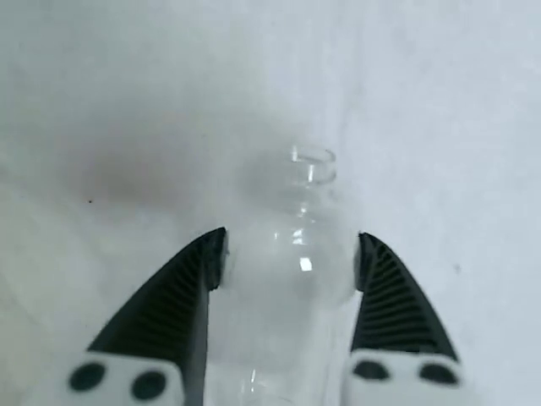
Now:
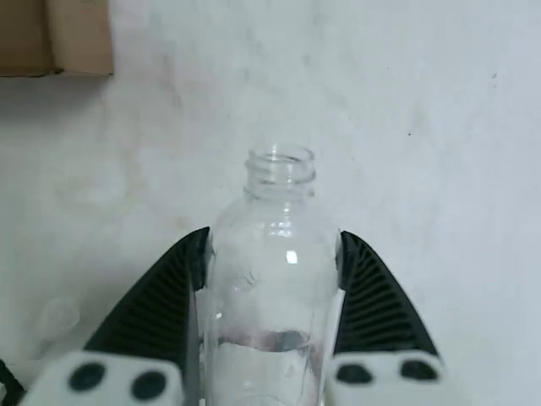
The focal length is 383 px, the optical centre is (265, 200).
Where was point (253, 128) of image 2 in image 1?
hidden
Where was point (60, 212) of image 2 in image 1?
out of view
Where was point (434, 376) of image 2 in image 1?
on the gripper
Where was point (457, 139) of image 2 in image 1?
hidden
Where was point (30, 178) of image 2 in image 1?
out of view
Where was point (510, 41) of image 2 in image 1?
[499, 223]
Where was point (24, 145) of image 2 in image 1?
out of view
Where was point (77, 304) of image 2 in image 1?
out of view
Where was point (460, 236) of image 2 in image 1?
out of view
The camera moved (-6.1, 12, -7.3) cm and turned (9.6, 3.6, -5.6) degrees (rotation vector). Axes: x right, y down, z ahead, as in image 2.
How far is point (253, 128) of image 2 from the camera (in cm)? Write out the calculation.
In image 1: hidden, so can't triangulate
Depth ≈ 22.0 cm
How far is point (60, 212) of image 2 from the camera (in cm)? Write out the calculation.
In image 1: out of view, so can't triangulate
Depth ≈ 24.0 cm
